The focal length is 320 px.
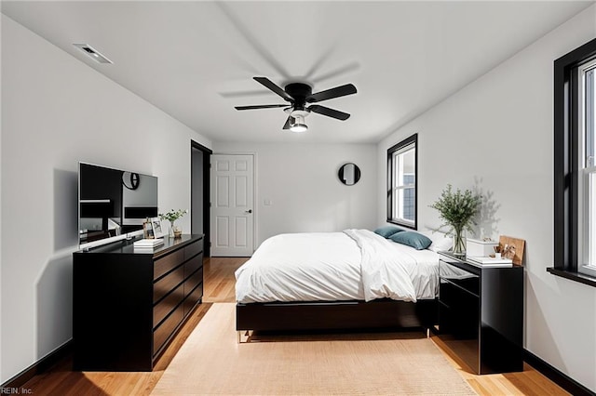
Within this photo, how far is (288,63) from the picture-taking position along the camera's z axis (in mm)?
2578

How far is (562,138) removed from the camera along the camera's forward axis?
81.4 inches

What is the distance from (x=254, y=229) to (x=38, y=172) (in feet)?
14.3

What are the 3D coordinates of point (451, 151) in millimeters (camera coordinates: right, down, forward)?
(1699, -511, 3504)

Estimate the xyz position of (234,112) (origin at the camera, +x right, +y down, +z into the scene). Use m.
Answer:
(-0.84, -1.12, 4.15)

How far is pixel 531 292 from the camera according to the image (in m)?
2.31

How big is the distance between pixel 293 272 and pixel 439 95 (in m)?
2.49

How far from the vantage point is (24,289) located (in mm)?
2070

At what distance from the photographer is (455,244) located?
9.31 ft

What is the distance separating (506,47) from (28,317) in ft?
12.7

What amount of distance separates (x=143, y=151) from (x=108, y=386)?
7.76ft

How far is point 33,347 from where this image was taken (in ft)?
7.00

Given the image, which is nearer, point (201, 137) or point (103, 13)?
point (103, 13)

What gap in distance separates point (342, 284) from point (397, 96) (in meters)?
2.15

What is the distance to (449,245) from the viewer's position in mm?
3205

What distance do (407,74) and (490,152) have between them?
102 centimetres

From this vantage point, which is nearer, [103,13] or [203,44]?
[103,13]

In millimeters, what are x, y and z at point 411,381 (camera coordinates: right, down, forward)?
(779, 1266, 2176)

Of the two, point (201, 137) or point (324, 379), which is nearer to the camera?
point (324, 379)

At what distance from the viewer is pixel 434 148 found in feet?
12.8

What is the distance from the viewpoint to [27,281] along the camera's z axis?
82.4 inches

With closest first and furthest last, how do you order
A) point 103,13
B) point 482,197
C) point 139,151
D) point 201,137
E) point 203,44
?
point 103,13
point 203,44
point 482,197
point 139,151
point 201,137

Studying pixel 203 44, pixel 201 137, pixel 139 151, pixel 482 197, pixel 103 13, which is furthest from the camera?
pixel 201 137
